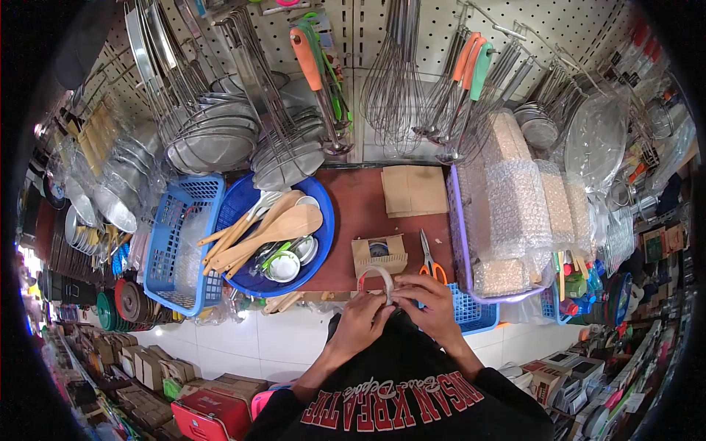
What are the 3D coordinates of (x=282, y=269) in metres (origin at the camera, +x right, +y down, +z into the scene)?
(-0.209, 0.125, 0.564)

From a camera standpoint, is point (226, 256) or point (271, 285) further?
point (271, 285)

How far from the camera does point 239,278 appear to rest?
55.3 centimetres

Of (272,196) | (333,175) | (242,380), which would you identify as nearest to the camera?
(272,196)

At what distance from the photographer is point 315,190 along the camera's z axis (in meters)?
0.582

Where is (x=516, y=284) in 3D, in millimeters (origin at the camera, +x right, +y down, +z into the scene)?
(392, 159, 463)

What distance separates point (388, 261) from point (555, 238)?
1.297 feet

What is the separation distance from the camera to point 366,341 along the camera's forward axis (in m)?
0.332

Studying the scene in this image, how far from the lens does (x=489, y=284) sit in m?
0.462

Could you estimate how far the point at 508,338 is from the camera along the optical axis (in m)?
1.213

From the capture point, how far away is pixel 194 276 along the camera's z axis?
1.878 feet

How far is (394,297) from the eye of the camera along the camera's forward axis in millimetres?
338

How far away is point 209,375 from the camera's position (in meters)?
1.102

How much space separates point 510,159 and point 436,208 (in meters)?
0.336

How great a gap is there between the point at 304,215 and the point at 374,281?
0.850 ft

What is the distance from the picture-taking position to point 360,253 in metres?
0.566

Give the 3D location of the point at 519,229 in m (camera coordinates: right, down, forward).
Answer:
(0.278, 0.012, 0.331)

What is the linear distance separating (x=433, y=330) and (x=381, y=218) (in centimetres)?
41.7

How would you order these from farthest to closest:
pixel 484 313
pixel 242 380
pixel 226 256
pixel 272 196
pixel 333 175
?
pixel 242 380 > pixel 484 313 > pixel 333 175 > pixel 272 196 > pixel 226 256

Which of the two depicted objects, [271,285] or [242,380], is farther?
[242,380]

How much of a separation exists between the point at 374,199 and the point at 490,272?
0.406m

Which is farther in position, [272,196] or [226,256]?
[272,196]

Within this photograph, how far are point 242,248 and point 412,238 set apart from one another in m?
0.476
